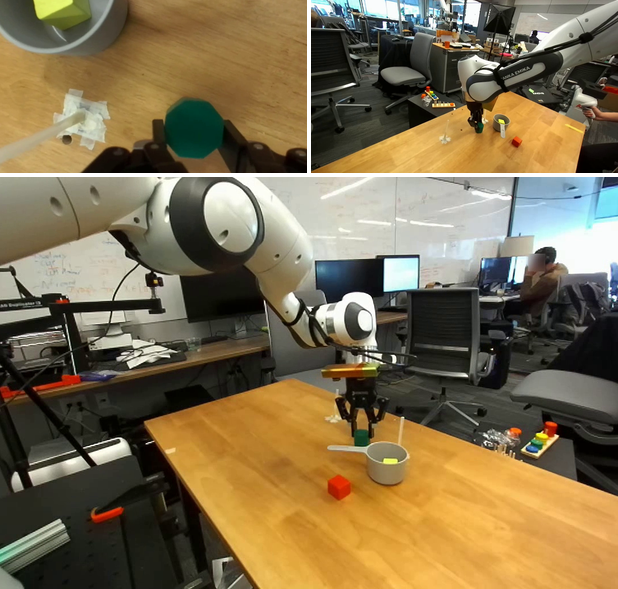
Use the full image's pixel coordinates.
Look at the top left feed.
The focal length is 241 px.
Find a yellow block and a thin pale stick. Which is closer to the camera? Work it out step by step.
Yellow block: pixel (54, 2), depth: about 16.3 cm
Thin pale stick: pixel (34, 139), depth: about 13.9 cm
Compare the depths: 13.9 < 16.3
Answer: thin pale stick
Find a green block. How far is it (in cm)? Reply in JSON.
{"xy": [195, 132], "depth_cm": 15.5}
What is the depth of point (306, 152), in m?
0.12
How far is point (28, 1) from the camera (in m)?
0.18
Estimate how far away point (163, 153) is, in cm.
12.0
